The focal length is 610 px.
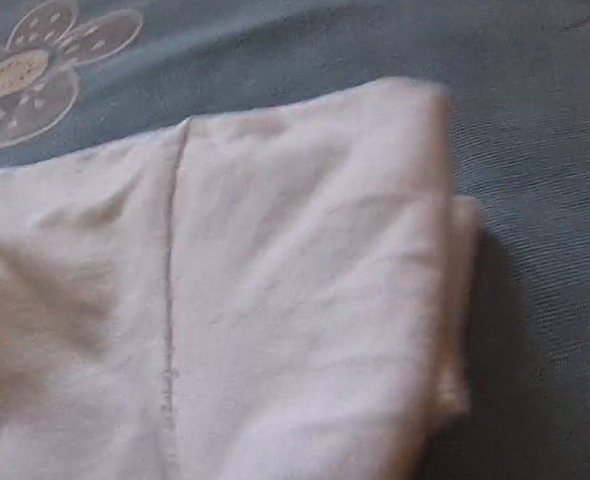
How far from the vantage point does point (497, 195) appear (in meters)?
0.194

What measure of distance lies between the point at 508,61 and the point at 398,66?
45 millimetres

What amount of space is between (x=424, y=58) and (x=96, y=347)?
0.175 metres

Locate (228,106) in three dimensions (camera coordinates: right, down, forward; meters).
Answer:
(-0.025, -0.053, 0.244)

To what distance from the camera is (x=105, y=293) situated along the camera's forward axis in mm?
147

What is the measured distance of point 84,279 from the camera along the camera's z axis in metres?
0.150

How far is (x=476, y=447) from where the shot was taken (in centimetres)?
14.8

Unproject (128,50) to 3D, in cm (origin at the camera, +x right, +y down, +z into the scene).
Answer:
(-7.7, -9.6, 29.0)

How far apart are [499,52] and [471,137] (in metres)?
0.054

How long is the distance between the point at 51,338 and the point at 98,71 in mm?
183

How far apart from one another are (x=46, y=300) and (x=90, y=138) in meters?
0.123

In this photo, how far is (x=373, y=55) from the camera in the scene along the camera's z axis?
249mm

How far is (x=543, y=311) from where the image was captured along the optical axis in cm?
16.7

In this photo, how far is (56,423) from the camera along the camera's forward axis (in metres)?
0.130

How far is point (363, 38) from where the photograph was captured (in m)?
0.257

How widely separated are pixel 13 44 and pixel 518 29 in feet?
0.902

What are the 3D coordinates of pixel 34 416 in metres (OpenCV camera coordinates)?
(-0.060, 0.040, 0.130)

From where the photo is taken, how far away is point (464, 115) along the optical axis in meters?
0.219
